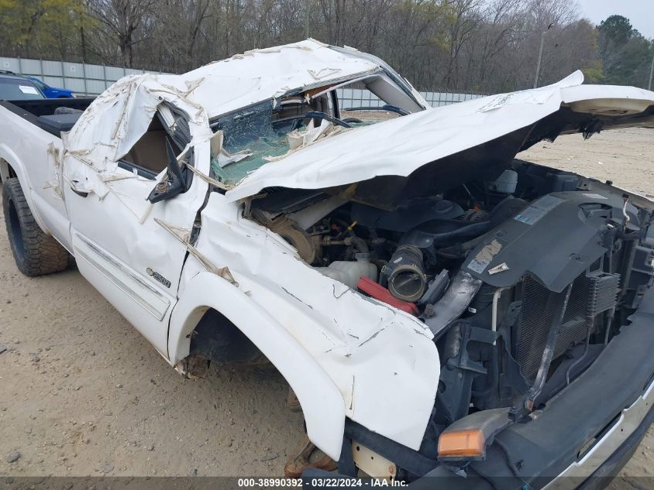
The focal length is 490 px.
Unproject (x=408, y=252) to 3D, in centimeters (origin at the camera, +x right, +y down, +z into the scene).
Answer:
(38, 4, 226)

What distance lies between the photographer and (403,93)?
14.4 ft

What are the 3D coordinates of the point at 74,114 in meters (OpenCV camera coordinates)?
(-2.46, -1.28, 4.76)

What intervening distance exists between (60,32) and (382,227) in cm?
3370

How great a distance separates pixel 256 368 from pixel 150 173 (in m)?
1.46

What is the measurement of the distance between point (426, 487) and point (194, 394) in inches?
76.5

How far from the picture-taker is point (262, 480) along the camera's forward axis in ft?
8.11

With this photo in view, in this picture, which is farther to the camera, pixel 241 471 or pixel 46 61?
pixel 46 61

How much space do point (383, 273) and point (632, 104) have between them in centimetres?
128

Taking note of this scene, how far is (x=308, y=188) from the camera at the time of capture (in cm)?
199

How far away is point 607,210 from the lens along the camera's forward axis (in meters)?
2.56

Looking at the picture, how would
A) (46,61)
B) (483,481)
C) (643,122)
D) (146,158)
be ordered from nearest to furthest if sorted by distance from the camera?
(483,481) → (643,122) → (146,158) → (46,61)

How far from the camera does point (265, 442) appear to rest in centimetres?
274

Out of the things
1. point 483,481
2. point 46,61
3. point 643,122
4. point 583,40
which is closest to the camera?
point 483,481

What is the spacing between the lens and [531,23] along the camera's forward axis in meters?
48.0

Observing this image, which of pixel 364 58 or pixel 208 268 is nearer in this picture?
pixel 208 268

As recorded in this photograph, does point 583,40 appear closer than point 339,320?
No

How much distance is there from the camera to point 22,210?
14.4 ft

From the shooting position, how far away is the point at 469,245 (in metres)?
2.36

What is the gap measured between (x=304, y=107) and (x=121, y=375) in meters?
2.41

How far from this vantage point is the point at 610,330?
2.63 meters

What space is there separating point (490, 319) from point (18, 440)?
2527mm

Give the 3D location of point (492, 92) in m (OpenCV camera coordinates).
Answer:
(15.00, -13.85, 44.39)
